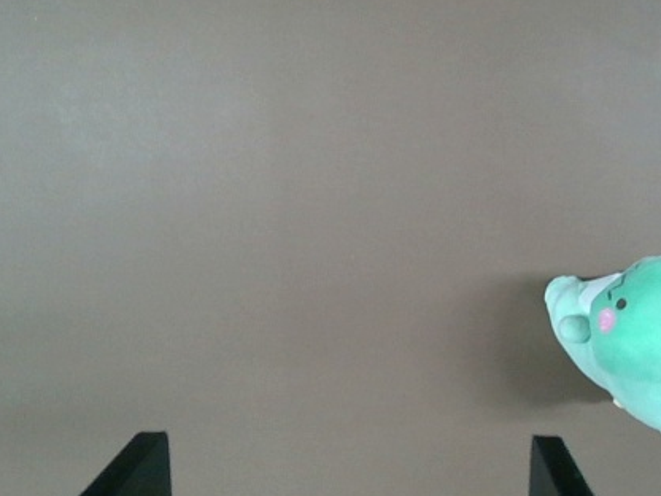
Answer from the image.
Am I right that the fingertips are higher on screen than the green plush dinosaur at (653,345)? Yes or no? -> No.
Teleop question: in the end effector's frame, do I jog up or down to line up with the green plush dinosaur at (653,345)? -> Down.
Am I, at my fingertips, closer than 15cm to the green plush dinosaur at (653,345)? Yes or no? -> No.
